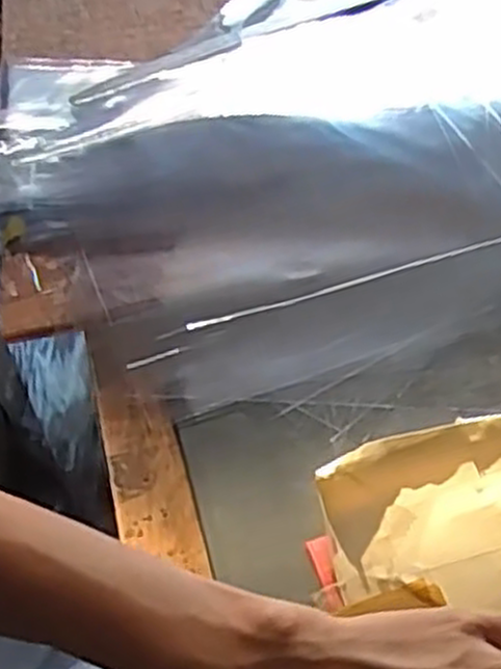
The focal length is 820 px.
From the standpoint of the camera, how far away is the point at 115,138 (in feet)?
1.768

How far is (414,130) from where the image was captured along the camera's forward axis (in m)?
0.522

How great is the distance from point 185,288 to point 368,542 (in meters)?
0.170

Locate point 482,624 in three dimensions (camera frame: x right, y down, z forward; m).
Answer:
(0.083, 0.104, 0.294)

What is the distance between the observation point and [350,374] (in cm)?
42.2

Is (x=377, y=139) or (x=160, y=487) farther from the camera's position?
(x=377, y=139)

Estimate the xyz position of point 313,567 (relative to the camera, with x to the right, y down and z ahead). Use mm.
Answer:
(27, 100, 356)

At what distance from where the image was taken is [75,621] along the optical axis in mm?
310

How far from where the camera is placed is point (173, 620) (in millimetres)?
294

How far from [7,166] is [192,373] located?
0.204 metres

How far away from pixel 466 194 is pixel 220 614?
30.2 centimetres

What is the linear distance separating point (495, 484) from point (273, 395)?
115 mm

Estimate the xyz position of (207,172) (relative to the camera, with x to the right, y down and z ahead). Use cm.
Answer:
(-2.7, -10.2, 51.4)

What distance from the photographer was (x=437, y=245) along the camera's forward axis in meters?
0.470

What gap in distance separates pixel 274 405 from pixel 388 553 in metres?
0.096

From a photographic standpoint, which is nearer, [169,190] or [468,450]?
[468,450]

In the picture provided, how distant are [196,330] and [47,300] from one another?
0.086 m

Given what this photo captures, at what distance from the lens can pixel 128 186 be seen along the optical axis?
1.685 feet

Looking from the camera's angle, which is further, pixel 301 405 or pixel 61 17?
pixel 61 17

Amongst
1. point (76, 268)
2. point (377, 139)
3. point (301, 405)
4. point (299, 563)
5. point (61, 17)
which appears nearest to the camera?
point (299, 563)

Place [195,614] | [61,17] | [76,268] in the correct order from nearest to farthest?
[195,614], [76,268], [61,17]

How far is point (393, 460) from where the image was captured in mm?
378

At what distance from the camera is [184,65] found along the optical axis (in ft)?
1.975
